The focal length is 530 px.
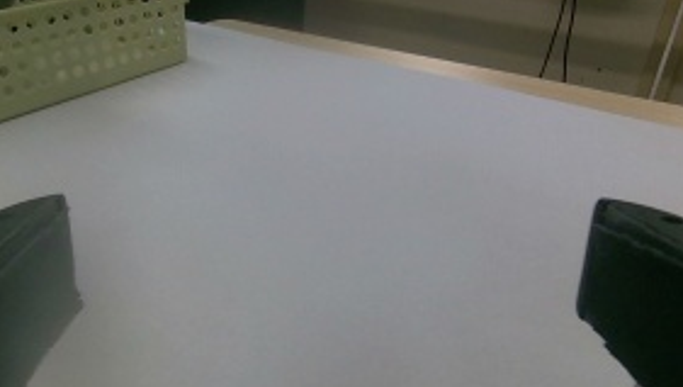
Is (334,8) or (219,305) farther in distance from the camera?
(334,8)

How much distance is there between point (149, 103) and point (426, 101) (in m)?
0.221

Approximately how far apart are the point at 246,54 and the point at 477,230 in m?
0.328

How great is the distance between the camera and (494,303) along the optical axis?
236mm

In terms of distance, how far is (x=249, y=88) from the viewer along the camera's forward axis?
1.441ft

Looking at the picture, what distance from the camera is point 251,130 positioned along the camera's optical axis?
1.224 ft

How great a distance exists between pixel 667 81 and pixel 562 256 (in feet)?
4.403

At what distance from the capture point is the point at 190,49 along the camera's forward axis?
20.97 inches

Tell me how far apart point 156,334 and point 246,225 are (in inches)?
3.23

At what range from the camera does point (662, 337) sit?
0.081 metres

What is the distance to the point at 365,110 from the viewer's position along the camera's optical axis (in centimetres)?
40.5

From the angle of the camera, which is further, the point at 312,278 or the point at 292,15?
the point at 292,15

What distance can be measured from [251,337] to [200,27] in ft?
1.564

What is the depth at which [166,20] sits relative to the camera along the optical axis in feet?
1.526

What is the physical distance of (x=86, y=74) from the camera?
0.417 metres

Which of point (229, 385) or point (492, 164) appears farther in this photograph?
point (492, 164)

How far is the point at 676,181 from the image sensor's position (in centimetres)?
32.6

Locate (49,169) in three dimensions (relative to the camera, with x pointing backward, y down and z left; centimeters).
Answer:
(-31.8, -1.5, 18.7)

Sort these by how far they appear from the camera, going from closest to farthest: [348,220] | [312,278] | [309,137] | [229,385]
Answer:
[229,385]
[312,278]
[348,220]
[309,137]

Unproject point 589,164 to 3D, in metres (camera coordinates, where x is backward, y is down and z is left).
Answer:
(-0.340, -0.018, -0.149)

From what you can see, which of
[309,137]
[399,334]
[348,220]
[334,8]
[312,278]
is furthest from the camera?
[334,8]

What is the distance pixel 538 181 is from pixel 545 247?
6.4 centimetres

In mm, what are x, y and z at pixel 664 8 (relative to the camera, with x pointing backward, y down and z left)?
(-1309, -431, -743)
